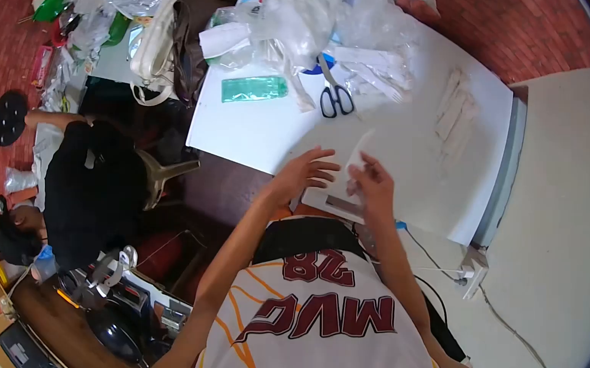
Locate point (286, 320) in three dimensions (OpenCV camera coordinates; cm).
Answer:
(-0.8, 17.0, 25.5)

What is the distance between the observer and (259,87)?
0.537 m

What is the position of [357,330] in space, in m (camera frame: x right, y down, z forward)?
(0.078, 0.173, 0.233)

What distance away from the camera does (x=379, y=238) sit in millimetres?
381

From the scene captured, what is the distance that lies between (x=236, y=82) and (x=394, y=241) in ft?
1.655

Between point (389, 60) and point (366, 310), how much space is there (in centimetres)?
51.8

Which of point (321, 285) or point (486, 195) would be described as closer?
point (321, 285)

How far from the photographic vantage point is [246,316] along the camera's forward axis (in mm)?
269

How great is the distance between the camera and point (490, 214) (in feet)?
1.918

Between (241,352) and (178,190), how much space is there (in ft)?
4.671

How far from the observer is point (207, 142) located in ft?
1.899

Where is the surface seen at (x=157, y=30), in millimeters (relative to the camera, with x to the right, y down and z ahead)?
(-363, -422, 454)

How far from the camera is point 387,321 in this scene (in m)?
0.250

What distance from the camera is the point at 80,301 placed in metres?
0.707

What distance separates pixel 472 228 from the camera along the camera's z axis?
615 millimetres

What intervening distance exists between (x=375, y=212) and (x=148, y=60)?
26.22 inches

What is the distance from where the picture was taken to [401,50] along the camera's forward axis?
19.47 inches

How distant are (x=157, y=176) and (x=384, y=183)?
1043 mm

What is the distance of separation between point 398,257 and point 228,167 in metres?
1.247

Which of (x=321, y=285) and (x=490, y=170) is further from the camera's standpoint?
(x=490, y=170)
